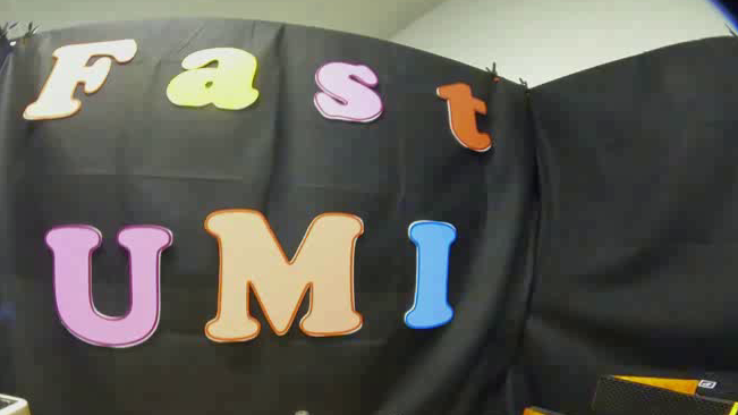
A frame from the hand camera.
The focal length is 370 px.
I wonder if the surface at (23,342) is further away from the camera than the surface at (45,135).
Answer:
No.
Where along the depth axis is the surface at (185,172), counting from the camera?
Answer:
The surface at (185,172) has a depth from the camera of 704 millimetres.
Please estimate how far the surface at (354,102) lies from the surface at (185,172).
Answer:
The surface at (354,102) and the surface at (185,172) are 453 millimetres apart.
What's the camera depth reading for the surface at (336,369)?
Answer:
The range from the camera to the surface at (336,369) is 701 millimetres.
